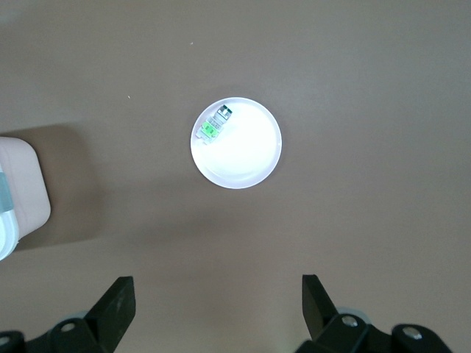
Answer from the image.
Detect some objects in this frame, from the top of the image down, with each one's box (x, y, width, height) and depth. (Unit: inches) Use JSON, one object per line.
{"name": "white round plate", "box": [191, 97, 91, 92], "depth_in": 23.3}
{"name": "small clear vial", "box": [196, 105, 37, 39], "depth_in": 22.1}
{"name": "white plastic container", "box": [0, 138, 51, 122], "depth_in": 20.5}

